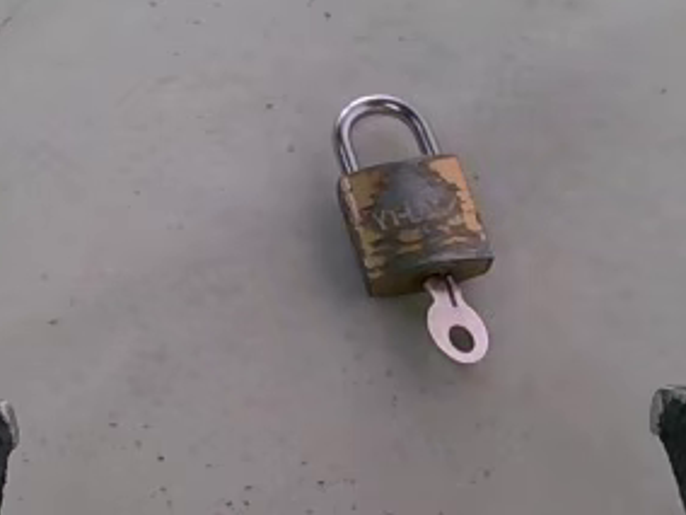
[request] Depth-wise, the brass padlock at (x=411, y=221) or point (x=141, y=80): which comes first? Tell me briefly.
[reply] That's the brass padlock at (x=411, y=221).
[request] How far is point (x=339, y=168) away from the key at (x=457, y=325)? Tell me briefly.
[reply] It's about 4.4 centimeters.
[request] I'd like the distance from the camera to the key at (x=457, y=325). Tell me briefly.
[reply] Around 17.8 centimeters.
